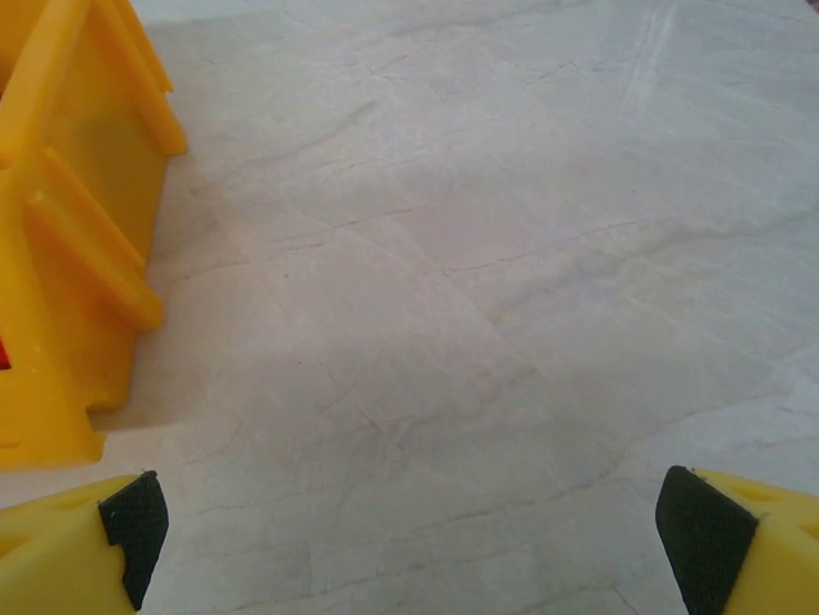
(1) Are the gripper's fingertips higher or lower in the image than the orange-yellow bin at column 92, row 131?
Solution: lower
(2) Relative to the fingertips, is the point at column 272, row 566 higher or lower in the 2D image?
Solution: lower
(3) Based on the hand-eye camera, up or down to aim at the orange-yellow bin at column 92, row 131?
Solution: up
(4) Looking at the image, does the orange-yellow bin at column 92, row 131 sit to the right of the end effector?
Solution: no
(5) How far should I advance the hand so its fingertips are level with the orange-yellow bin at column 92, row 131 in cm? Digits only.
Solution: 9.7
